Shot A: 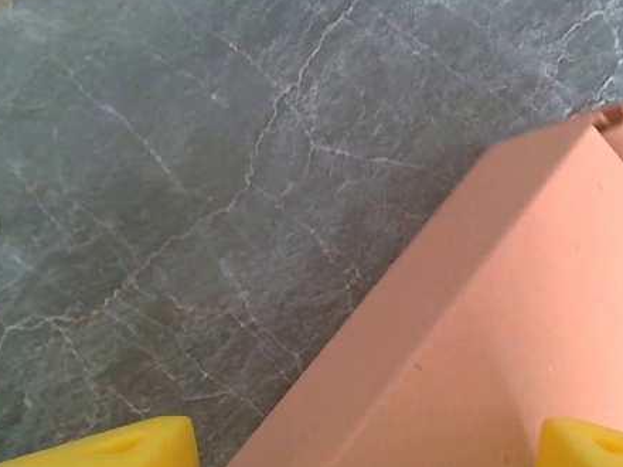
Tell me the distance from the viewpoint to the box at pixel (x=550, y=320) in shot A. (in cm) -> 9.6 centimeters
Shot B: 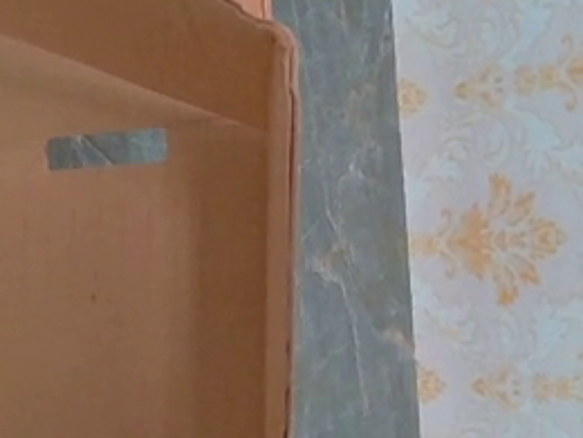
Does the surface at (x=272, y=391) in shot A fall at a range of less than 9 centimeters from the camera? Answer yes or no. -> no
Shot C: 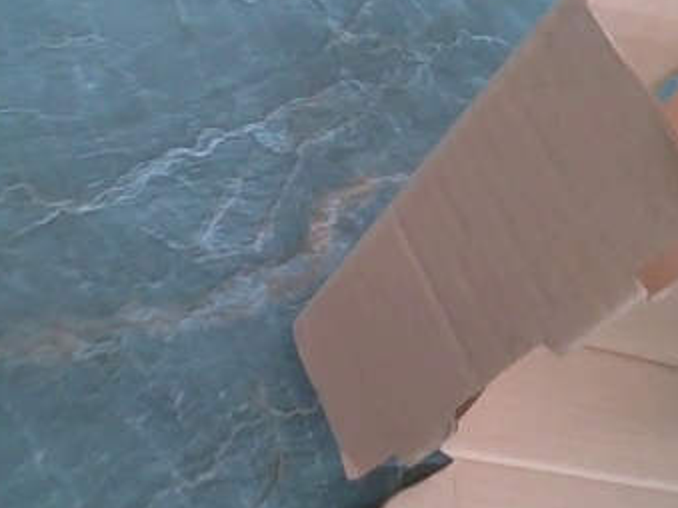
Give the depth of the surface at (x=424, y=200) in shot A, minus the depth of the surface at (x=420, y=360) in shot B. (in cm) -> -30.3 centimeters
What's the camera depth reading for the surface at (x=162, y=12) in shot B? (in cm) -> 10.1 centimeters
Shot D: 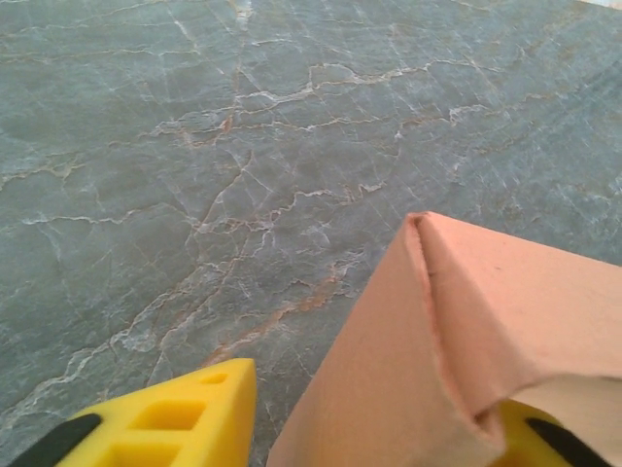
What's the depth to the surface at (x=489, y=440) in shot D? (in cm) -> 5.1 centimeters
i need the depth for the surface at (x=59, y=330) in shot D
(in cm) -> 12.1 centimeters
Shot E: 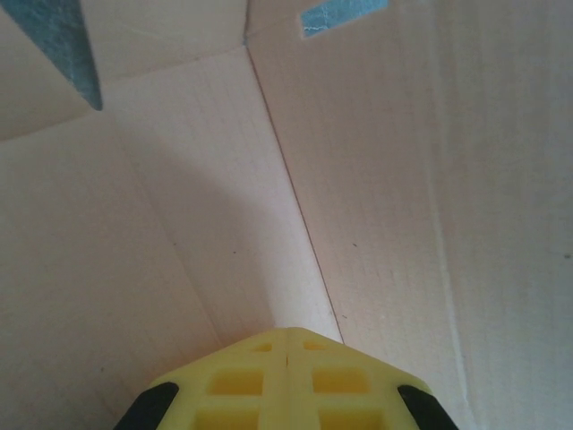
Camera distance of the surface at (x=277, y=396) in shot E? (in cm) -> 6.0 centimeters
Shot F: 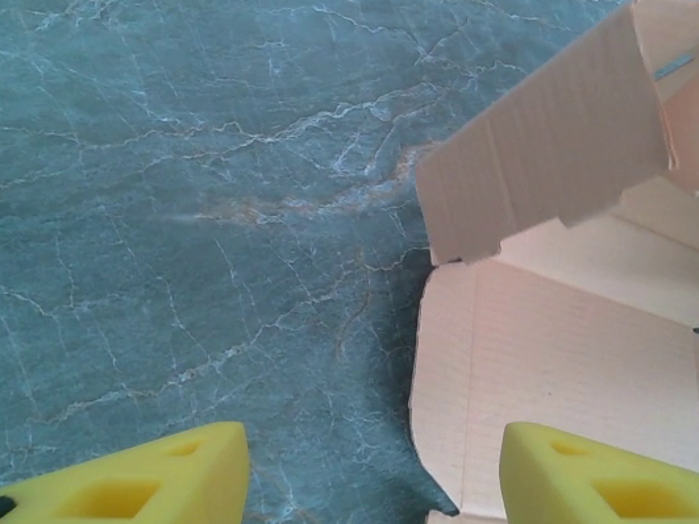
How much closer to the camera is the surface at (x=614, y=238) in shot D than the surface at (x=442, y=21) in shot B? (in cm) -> 18.5 centimeters
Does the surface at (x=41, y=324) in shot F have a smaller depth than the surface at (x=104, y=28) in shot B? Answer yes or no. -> no
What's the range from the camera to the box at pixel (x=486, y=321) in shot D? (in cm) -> 5.1 centimeters
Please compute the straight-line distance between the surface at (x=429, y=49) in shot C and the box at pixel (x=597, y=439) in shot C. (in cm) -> 12.6 centimeters
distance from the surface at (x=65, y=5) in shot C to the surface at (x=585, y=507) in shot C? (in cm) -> 18.4 centimeters
